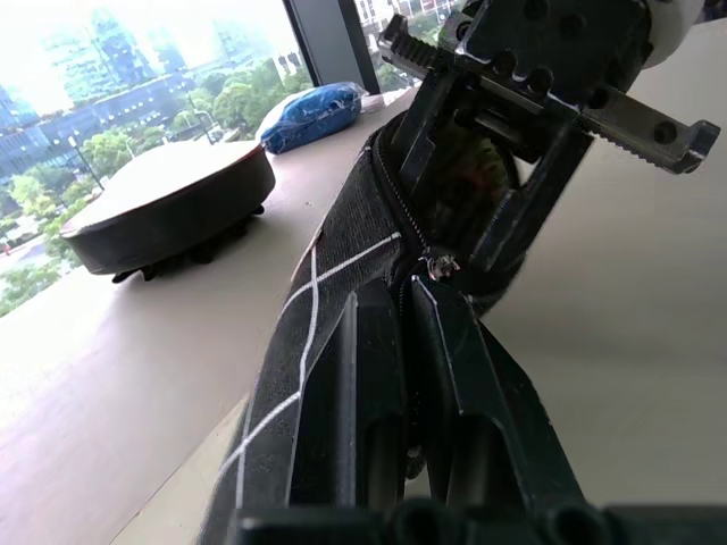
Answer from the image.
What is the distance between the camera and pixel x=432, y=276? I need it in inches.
4.5 in
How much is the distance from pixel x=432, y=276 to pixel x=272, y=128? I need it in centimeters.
57.0 cm
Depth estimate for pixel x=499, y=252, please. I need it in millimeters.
126 mm
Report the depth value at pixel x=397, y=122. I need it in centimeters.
13.7 cm
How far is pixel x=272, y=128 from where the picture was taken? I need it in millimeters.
626 mm
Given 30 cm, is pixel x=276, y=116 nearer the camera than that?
No
